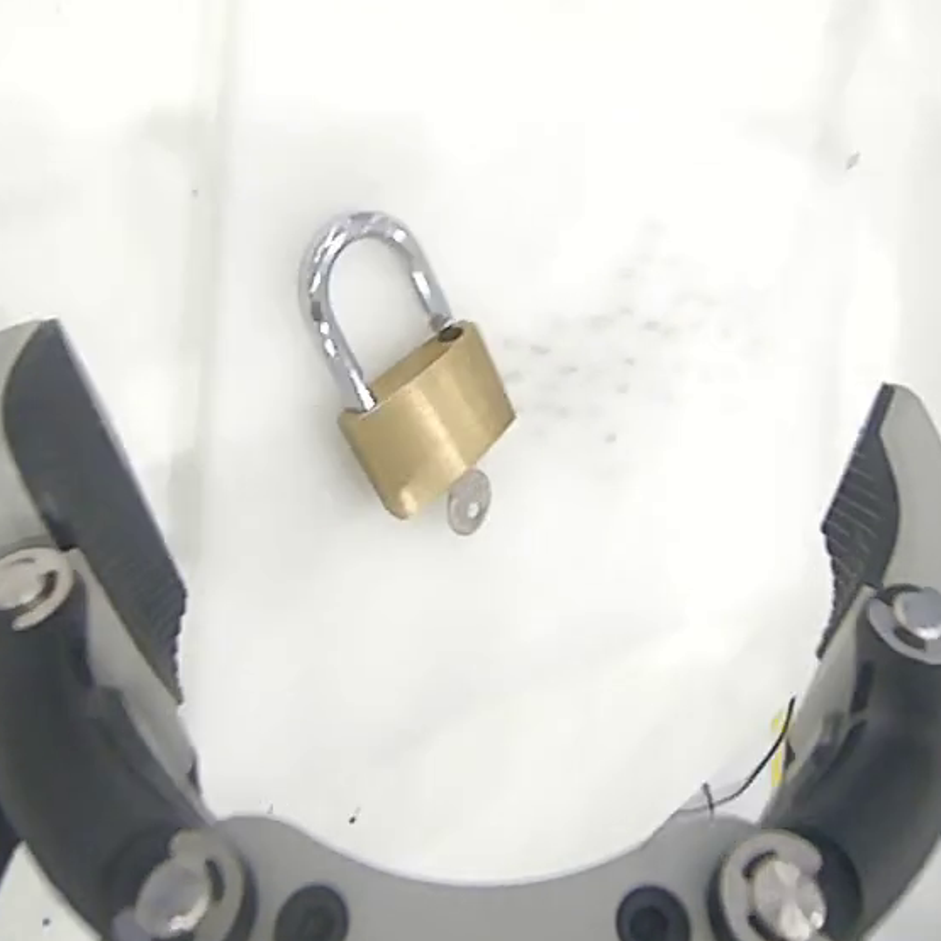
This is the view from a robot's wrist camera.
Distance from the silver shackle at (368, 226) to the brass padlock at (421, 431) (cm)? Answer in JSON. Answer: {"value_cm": 5}
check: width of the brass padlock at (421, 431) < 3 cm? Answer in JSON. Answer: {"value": false}
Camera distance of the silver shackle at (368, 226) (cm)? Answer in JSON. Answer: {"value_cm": 20}
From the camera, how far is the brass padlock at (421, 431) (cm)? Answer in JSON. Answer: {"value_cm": 21}
